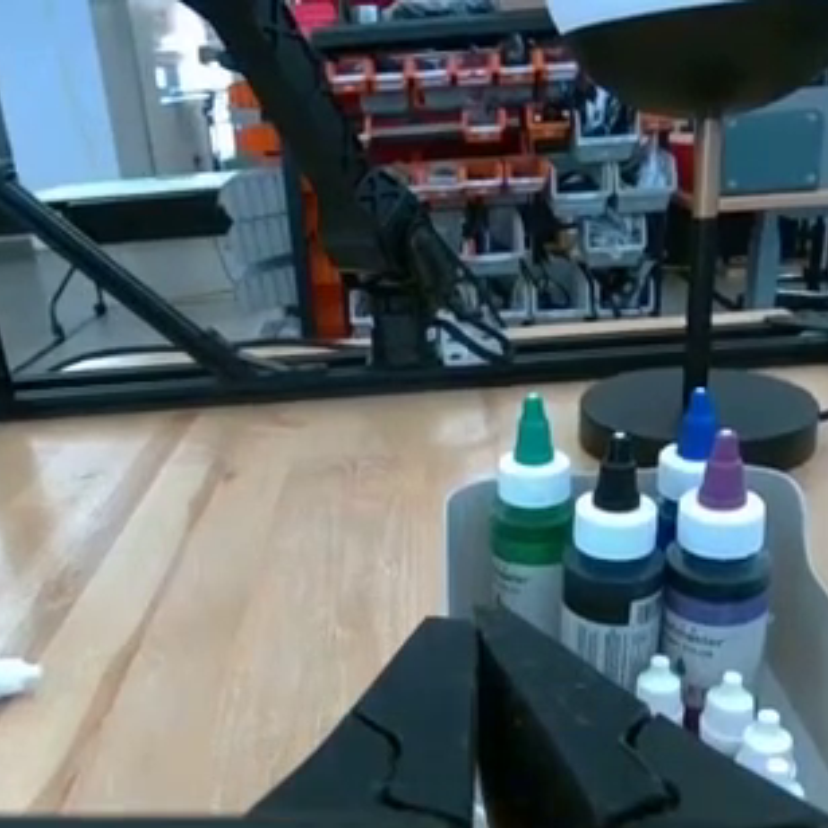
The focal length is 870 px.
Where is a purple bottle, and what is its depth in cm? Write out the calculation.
Position in the image: (719, 560)
Edges: (712, 685), (723, 432)
Size in the image = √((723 - 712)² + (685 - 432)²) = 253 px
Physical size ≈ 8.6 cm
Depth = focal length · physical size / size in the image = 870 · 8.6 / 253 = 29.6 cm
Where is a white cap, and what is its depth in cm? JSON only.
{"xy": [724, 716], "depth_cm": 28.1}
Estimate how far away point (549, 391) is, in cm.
68.9
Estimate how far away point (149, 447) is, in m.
0.653
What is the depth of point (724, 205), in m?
2.012
